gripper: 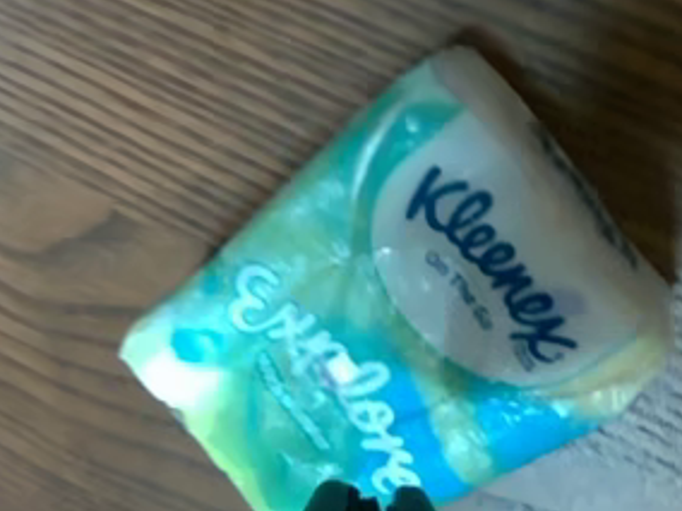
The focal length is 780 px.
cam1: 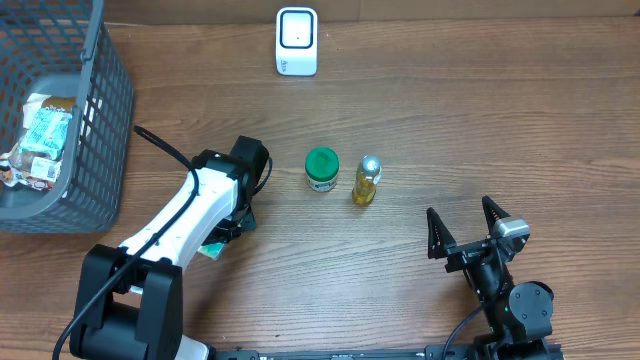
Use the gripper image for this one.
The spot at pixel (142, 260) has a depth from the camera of 15.9 centimetres.
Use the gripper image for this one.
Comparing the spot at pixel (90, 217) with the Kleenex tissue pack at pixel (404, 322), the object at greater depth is the spot at pixel (90, 217).
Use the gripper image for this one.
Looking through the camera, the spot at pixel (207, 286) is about 11.8 centimetres away.
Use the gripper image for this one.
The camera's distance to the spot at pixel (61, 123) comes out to 15.4 centimetres.
